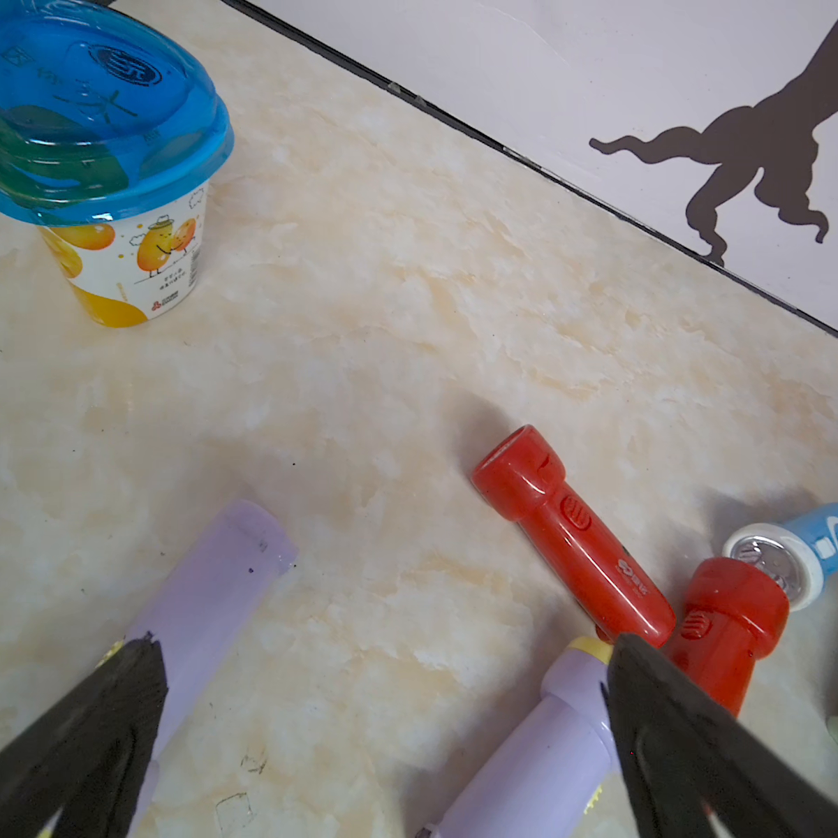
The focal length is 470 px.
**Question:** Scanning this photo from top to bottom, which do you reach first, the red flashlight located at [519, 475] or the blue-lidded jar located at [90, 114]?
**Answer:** The blue-lidded jar

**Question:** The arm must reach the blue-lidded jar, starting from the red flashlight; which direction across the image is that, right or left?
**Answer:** Left

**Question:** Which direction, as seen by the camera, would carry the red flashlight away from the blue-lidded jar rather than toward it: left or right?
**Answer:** Right

